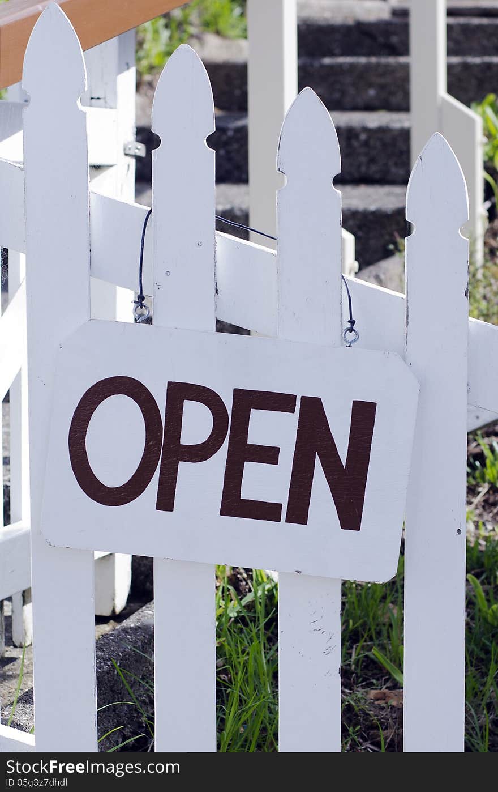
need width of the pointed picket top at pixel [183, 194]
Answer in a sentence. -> The real width of the pointed picket top at pixel [183, 194] is roughly 0.07 m.
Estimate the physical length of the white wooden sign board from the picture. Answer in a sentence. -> The overall length of the white wooden sign board works out to 0.39 m.
